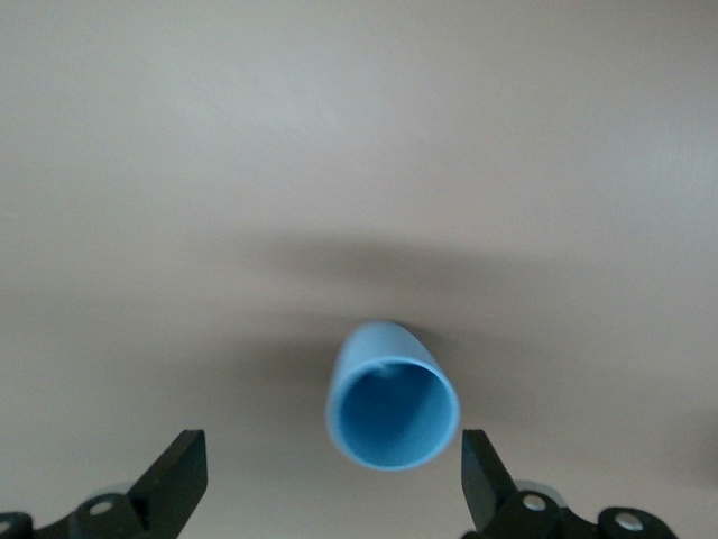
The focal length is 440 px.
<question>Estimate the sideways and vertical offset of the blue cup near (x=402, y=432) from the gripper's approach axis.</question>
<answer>It's 3.8 cm to the right and 6.0 cm down in the gripper's frame.</answer>
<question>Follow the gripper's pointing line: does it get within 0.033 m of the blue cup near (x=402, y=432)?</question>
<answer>No.</answer>
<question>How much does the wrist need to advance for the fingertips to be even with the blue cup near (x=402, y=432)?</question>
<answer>13.4 cm ahead.</answer>
